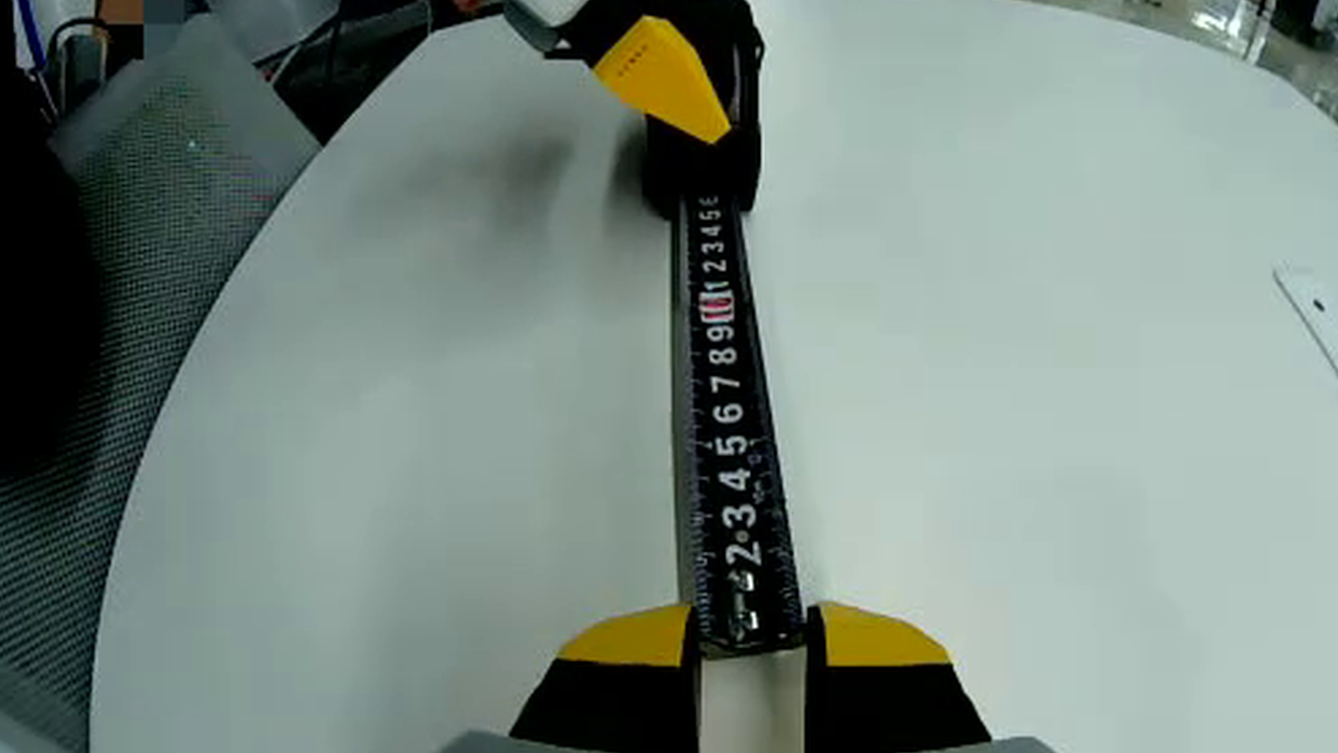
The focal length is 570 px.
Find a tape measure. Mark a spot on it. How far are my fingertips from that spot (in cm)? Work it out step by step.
Where the fingertips would meet: pixel (773, 585), depth ≈ 12.5 cm
Tape measure: pixel (735, 532), depth ≈ 12.2 cm
Ahead = object depth - fingertip depth = 12.2 - 12.5 = -0.3 cm
Right of the fingertips ≈ -0.9 cm
Down from the fingertips ≈ -1.5 cm
Distance = sqrt(ahead^2 + right^2 + down^2) = sqrt((-0.3)^2 + (-0.9)^2 + (-1.5)^2) = 1.8 cm
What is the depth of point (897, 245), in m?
0.224
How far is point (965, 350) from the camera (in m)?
0.187
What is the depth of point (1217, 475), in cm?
14.8
